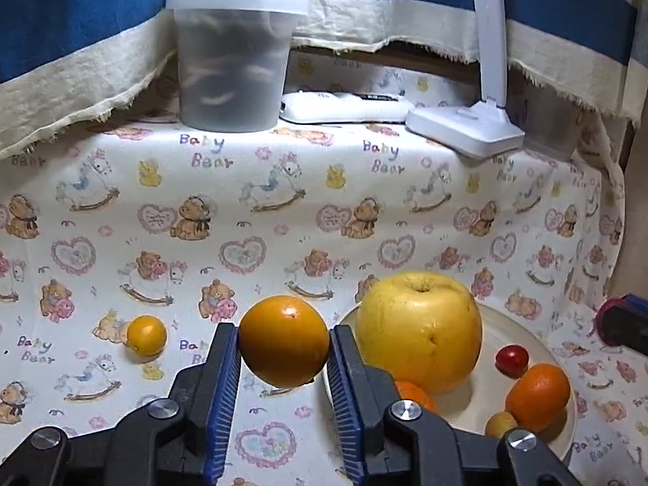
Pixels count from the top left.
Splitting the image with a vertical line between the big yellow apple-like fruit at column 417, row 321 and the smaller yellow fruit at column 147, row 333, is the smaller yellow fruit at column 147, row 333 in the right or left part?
left
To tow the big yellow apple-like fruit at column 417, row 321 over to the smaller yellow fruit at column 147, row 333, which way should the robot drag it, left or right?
left
